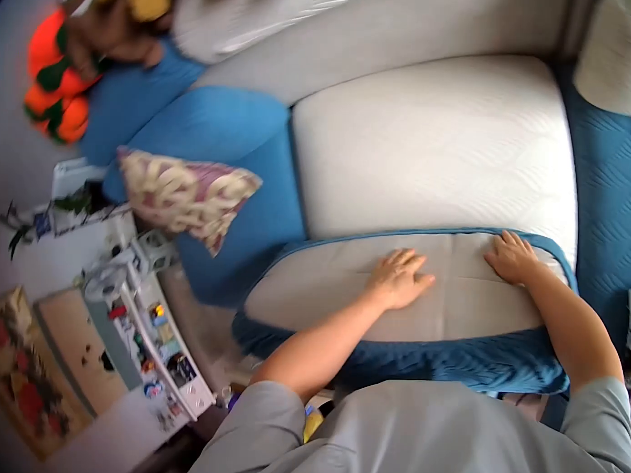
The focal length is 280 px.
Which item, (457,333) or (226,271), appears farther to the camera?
(226,271)

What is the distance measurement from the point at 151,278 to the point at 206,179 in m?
2.090

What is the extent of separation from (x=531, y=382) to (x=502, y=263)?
0.223 meters

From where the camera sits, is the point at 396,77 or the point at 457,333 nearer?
the point at 457,333

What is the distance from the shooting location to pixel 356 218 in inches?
28.69

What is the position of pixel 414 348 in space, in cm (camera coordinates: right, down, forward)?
(14.8, 17.3, 38.7)

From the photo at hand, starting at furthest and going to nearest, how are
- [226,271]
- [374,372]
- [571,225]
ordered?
[226,271] > [571,225] > [374,372]

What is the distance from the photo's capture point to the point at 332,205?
776 millimetres

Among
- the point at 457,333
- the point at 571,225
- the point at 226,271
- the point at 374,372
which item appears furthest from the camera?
the point at 226,271

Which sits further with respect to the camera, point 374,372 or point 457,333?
point 374,372

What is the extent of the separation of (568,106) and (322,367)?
0.821 meters

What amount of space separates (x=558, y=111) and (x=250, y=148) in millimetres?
896

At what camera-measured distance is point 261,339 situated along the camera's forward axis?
580 mm

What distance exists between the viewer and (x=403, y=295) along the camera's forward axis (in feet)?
1.439

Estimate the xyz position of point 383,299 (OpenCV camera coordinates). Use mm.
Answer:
(105, 99, 422)

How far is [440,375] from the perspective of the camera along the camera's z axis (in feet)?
1.180

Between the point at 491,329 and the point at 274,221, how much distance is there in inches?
28.02

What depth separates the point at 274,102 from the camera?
29.05 inches

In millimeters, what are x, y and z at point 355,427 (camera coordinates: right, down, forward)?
(33, 185, 224)

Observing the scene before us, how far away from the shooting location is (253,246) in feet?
3.120

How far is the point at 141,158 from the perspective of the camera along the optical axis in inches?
25.76

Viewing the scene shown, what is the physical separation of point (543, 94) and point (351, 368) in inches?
31.38

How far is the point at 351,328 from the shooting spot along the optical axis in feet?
1.266
